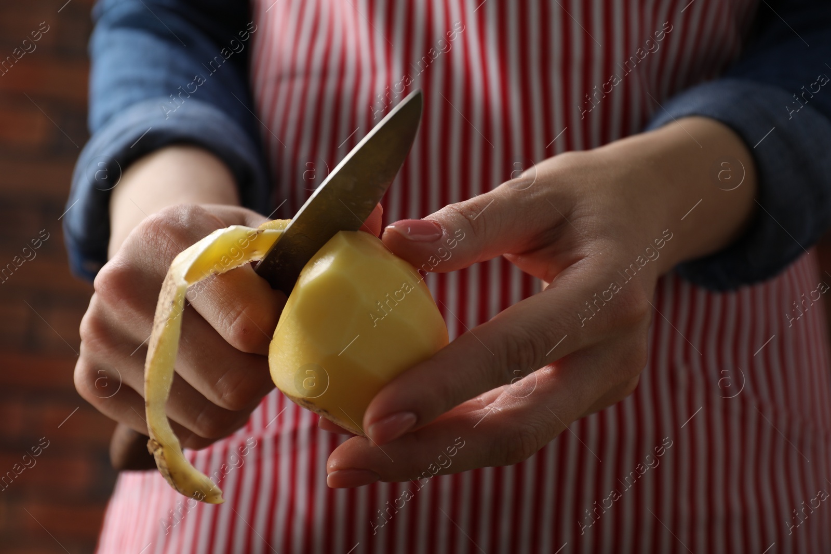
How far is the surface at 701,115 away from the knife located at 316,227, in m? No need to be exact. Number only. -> 0.21
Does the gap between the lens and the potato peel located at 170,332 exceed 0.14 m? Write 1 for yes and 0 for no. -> 1
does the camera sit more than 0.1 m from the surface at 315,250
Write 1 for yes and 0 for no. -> 1
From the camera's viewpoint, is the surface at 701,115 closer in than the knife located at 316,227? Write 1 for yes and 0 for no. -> 0
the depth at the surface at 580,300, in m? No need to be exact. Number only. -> 0.29
